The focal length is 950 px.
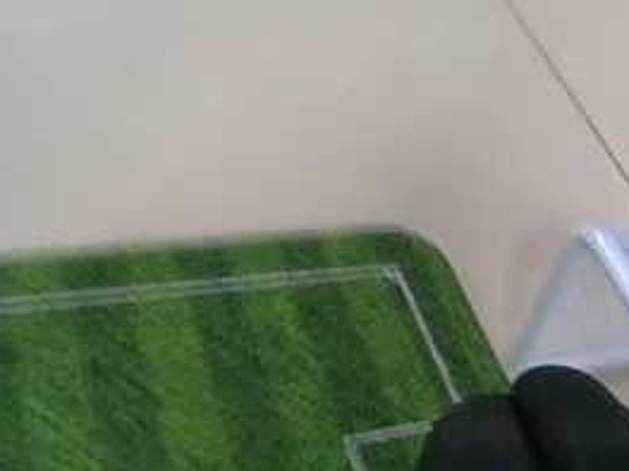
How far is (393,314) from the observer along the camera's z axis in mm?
237

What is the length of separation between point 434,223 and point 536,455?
0.194 meters

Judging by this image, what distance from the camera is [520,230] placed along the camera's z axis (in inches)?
10.62

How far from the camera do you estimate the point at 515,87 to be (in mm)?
322

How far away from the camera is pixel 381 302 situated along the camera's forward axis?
23.9cm

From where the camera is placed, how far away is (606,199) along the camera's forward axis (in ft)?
0.945

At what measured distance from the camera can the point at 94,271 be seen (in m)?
0.232

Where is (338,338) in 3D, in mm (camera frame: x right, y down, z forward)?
(6, 25, 228)

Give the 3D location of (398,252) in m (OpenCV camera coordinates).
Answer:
(0.023, 0.005, 0.254)

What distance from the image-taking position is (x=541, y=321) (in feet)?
0.778

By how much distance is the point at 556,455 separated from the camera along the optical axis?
7.1cm

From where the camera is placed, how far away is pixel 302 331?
228 millimetres

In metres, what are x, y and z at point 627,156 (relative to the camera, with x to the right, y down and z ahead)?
(0.104, -0.027, 0.306)
